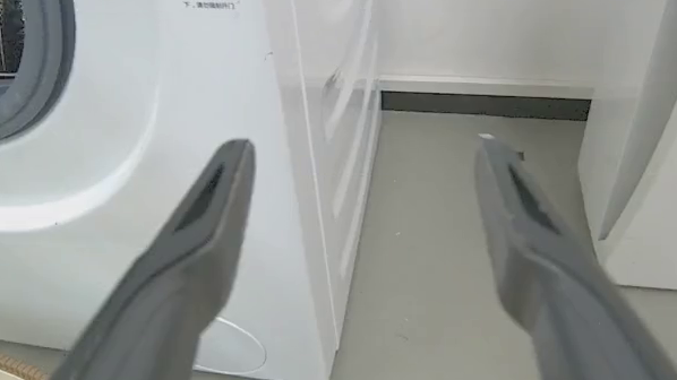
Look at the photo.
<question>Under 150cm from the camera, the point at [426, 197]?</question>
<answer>Yes.</answer>
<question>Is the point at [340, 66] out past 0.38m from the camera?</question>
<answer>Yes.</answer>
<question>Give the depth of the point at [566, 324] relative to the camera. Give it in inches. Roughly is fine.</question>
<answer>3in.</answer>
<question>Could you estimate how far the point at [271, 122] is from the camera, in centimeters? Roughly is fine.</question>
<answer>35cm.</answer>
